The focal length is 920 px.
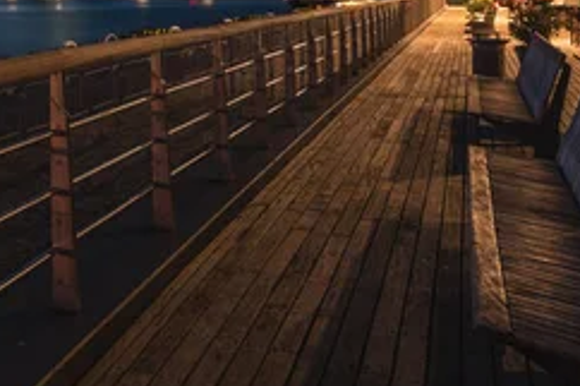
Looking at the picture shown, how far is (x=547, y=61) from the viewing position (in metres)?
5.87

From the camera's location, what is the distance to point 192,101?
61.2 feet

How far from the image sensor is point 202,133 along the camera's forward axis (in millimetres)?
14086

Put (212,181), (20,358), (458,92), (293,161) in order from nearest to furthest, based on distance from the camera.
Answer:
(20,358) < (212,181) < (293,161) < (458,92)

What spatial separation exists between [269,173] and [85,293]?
2580mm

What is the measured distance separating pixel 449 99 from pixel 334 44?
1488mm

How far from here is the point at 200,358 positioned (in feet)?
9.98

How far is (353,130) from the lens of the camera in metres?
7.97

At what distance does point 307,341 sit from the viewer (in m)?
3.21

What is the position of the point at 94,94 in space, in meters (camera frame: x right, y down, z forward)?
(-4.57, -2.30, 21.15)

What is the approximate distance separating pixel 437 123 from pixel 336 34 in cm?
256

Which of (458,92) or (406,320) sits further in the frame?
(458,92)

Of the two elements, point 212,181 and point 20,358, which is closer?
point 20,358

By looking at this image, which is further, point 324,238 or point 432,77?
point 432,77

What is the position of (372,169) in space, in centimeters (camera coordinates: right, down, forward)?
(56, -17, 631)

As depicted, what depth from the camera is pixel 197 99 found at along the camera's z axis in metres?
19.0

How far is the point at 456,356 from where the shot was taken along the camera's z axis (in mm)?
3119

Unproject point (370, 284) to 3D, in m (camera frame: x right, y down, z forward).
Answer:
(0.33, 0.37, 3.86)

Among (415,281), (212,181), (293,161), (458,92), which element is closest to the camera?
(415,281)

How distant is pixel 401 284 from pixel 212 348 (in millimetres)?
1046

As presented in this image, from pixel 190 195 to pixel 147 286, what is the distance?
140 cm

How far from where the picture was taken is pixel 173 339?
3197mm

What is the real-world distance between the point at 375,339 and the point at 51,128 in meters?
1.32
